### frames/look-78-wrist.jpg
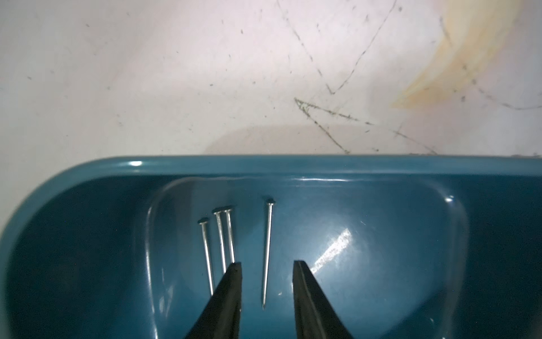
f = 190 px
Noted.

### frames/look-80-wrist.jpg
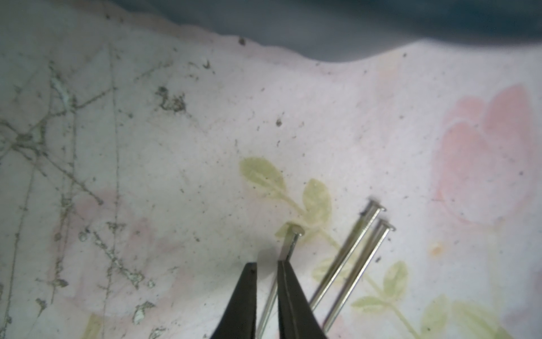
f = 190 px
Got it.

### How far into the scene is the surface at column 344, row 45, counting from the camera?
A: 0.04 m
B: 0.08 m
B

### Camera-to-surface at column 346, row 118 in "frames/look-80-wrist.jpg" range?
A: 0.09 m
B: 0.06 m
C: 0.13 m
A

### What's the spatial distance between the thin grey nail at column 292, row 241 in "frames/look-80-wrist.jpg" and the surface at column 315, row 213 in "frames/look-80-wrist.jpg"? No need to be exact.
0.02 m

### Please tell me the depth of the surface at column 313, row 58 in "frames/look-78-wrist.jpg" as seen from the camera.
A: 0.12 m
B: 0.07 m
A

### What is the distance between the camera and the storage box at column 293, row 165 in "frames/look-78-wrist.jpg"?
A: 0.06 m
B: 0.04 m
A

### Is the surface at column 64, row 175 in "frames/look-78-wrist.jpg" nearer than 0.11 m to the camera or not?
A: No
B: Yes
B

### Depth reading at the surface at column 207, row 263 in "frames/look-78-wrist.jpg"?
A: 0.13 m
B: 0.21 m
A

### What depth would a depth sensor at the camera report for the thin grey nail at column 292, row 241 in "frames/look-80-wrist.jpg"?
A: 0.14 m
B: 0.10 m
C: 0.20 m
B

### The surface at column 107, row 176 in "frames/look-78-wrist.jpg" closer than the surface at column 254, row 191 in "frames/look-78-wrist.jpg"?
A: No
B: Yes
B

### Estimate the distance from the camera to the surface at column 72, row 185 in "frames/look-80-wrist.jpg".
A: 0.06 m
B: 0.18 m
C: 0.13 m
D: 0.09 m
D

